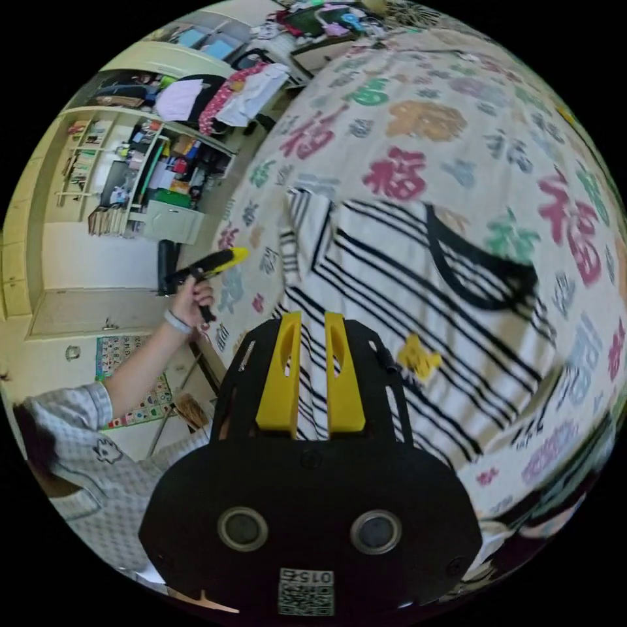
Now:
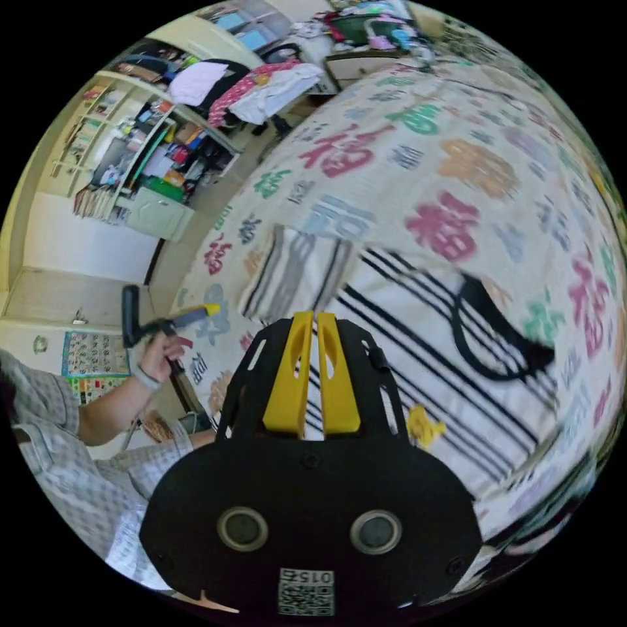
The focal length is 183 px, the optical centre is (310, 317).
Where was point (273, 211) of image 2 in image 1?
[266, 196]
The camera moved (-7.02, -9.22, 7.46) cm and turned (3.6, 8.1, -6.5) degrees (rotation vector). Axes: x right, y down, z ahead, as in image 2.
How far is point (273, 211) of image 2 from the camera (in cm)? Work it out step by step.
In image 1: (266, 196)
Lens distortion: too large to triangulate
Estimated depth ≈ 40.6 cm
